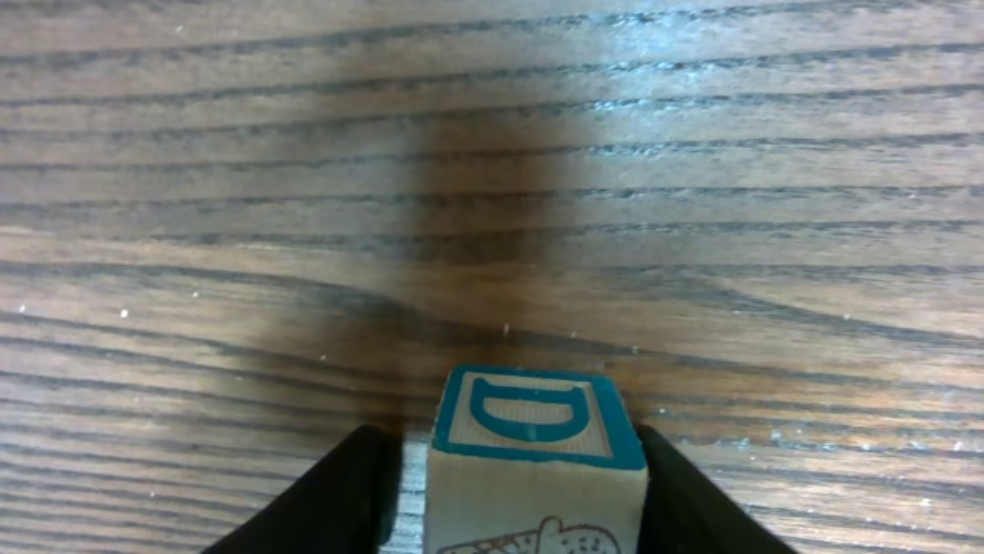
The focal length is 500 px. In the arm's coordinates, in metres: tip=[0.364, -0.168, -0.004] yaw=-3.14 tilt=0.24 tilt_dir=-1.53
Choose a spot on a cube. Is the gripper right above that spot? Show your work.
Cube: at (538, 477)
Going straight down, the gripper lands at: (489, 447)
Error right in the picture ≈ 0.007 m
Error up in the picture ≈ 0.013 m (as if seen from straight overhead; perspective puts the point's pixel below the landing spot)
Picture right, in the arm's axes = (cos(yaw), sin(yaw)) = (cos(-3.14), sin(-3.14)) = (-1.000, -0.002)
Picture up, in the arm's axes = (-sin(yaw), cos(yaw)) = (0.002, -1.000)
Move = error right × picture right + error up × picture up = 0.007 × (-1.000, -0.002) + 0.013 × (0.002, -1.000) = (-0.007, -0.013) m
Goal = tip + move = (0.364, -0.168) + (-0.007, -0.013) = (0.357, -0.181) m
Length of the move = √((-0.007)² + (-0.013)²) = 0.015 m
Lined up (within 0.02 m)? 0.015 < 0.02, so yes
